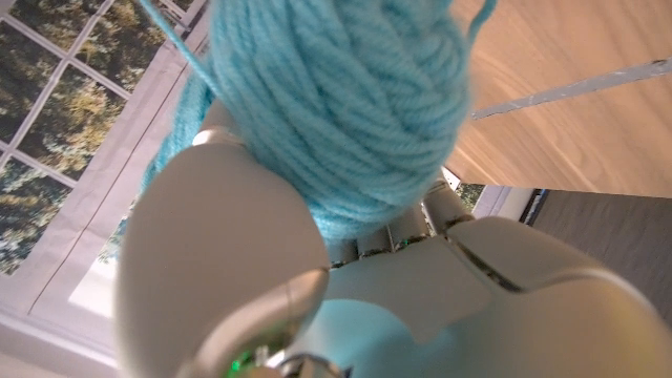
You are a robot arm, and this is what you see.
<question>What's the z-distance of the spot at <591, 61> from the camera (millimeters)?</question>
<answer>It's 231 millimeters away.</answer>
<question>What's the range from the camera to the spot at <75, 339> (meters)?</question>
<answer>That's 0.488 meters.</answer>
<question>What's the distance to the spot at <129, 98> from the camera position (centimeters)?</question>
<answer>The depth is 48.7 centimeters.</answer>
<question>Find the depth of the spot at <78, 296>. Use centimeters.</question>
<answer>48.7 centimeters.</answer>
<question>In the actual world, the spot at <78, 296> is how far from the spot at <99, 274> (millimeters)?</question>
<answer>About 54 millimeters apart.</answer>
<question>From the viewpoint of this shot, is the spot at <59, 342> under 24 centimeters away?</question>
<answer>no</answer>
